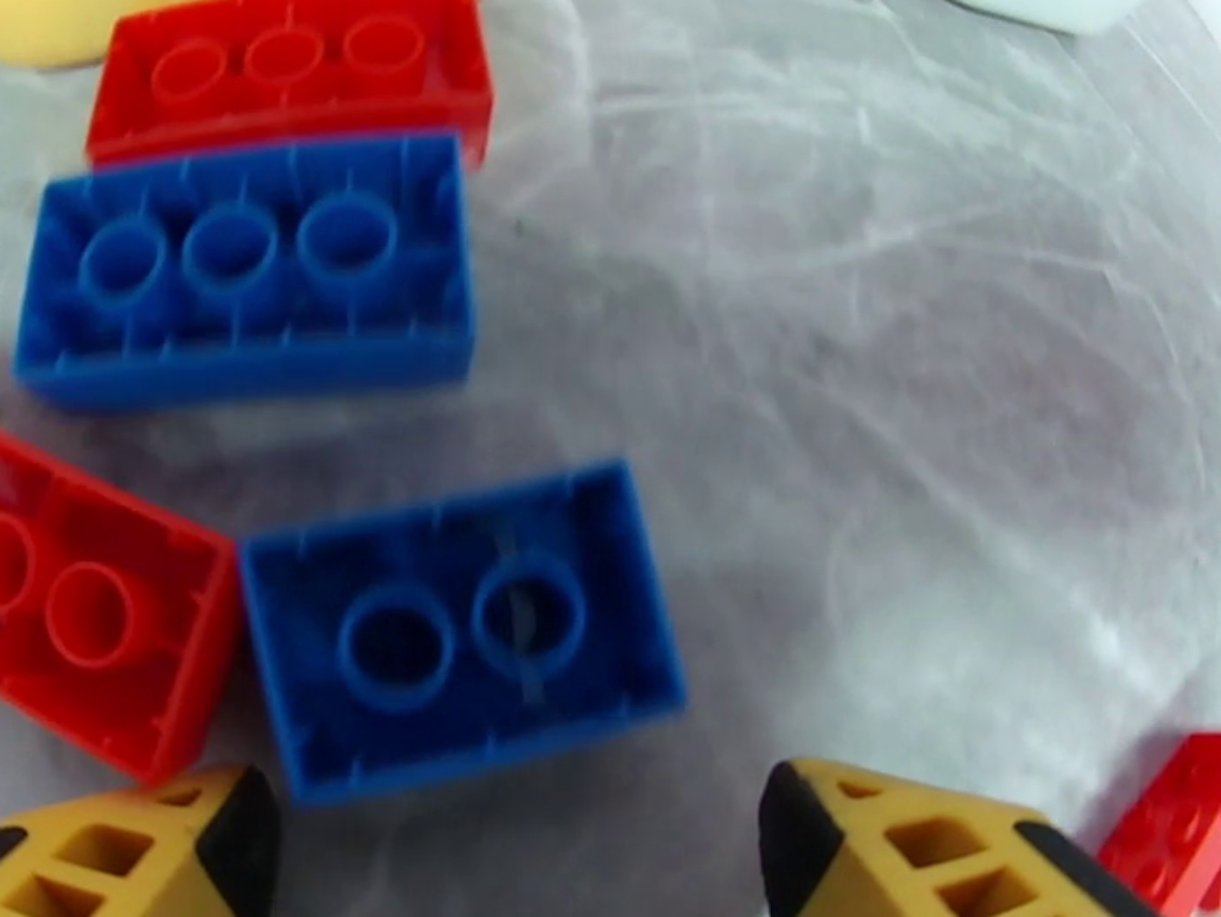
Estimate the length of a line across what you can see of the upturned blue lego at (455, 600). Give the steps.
True size ≈ 3.1 cm
Opposite edges: (435, 503), (491, 767)
Size in the image = sqrt((491 - 435)^2 + (767 - 503)^2) = 270 px
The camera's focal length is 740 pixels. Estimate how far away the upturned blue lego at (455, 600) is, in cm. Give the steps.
Depth = focal length * true size / size in the image = 740 * 3.1 / 270 = 8.5 cm
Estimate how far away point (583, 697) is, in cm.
8.5
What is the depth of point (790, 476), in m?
0.117
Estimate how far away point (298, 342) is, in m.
0.088
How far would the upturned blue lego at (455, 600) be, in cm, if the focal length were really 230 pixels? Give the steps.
Depth = focal length * true size / size in the image = 230 * 3.1 / 270 = 2.6 cm
